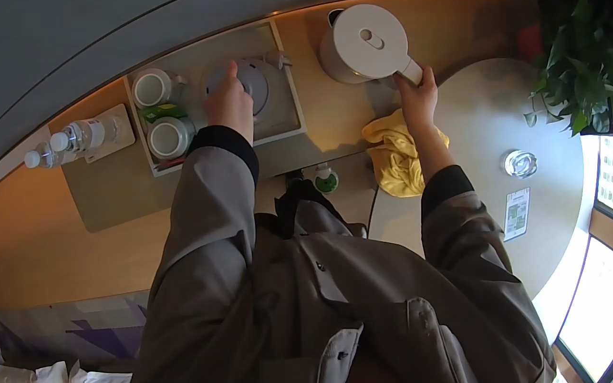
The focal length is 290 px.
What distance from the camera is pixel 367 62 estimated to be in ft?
1.418

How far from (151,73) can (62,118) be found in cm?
31.8

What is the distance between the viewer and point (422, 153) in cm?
44.9

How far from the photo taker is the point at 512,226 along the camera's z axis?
2.242 feet

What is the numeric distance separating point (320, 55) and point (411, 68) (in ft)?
0.649

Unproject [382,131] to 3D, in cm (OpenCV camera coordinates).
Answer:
(16.2, -12.6, 59.8)

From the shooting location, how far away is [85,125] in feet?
1.347

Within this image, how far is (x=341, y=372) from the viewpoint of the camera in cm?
14.9

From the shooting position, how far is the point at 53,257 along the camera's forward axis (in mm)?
1348

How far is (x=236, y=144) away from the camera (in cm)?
37.1

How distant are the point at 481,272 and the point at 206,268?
0.959 ft

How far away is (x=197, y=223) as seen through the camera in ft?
0.895

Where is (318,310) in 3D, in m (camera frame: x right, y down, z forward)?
(0.011, 0.093, 0.216)

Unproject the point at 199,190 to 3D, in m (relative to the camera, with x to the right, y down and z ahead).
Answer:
(-0.111, -0.002, 0.292)

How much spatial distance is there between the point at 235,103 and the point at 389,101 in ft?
1.177

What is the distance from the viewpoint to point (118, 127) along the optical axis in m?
0.536
